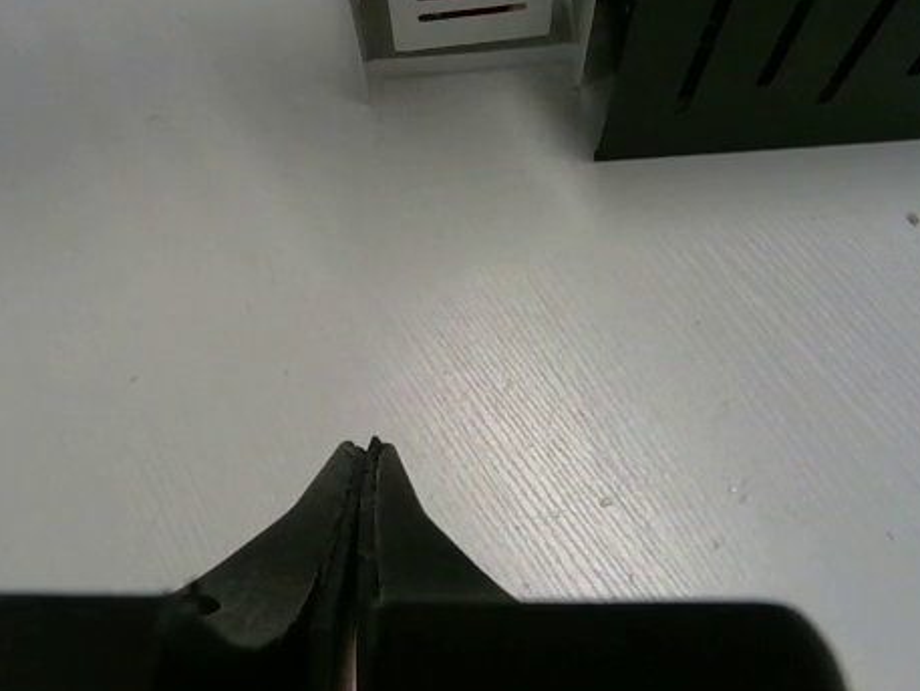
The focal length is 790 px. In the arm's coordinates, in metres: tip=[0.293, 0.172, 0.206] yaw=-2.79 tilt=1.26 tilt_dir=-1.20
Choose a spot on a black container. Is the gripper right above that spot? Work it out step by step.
Black container: at (800, 11)
Where the gripper would land: (412, 582)
Error right in the image ≈ 0.150 m
Error up in the image ≈ 0.195 m
Image right, in the arm's axes = (cos(yaw), sin(yaw)) = (cos(-2.79), sin(-2.79)) = (-0.939, -0.344)
Image up, in the arm's axes = (-sin(yaw), cos(yaw)) = (0.344, -0.939)
Move = error right × image right + error up × image up = 0.150 × (-0.939, -0.344) + 0.195 × (0.344, -0.939) = (-0.074, -0.235) m
New position = tip + move = (0.293, 0.172) + (-0.074, -0.235) = (0.219, -0.063) m
Length of the move = √((-0.074)² + (-0.235)²) = 0.246 m
Lined up (within 0.02 m)? 0.246 ≥ 0.02, so no
